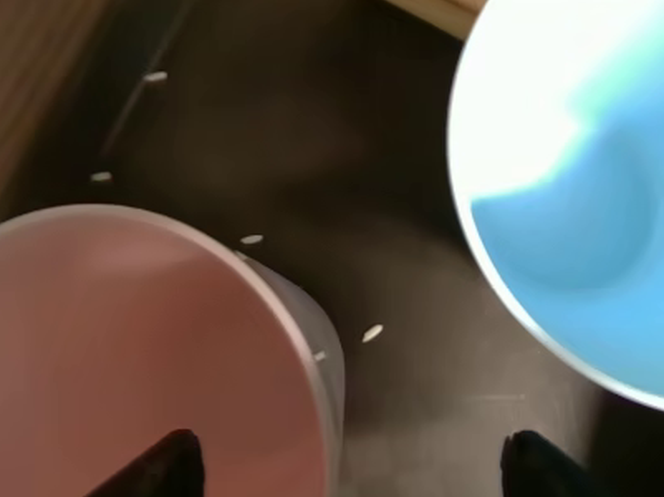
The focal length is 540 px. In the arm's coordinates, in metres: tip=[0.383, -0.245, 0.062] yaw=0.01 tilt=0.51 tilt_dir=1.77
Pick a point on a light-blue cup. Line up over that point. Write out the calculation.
Light-blue cup: pixel (638, 237)
Going straight down, the gripper lands at: (375, 395)
Gap right in the picture ≈ 0.072 m
Gap up in the picture ≈ 0.045 m
Picture right, in the arm's axes = (cos(yaw), sin(yaw)) = (cos(0.01), sin(0.01)) = (1.000, 0.010)
Picture up, in the arm's axes = (-sin(yaw), cos(yaw)) = (-0.010, 1.000)
Move = gap right × picture right + gap up × picture up = 0.072 × (1.000, 0.010) + 0.045 × (-0.010, 1.000) = (0.072, 0.046) m
Target = tip + move = (0.383, -0.245) + (0.072, 0.046) = (0.455, -0.199) m
Distance to move = √(0.072² + 0.046²) = 0.085 m
Already lined up (within 0.02 m)? 0.085 ≥ 0.02, so no
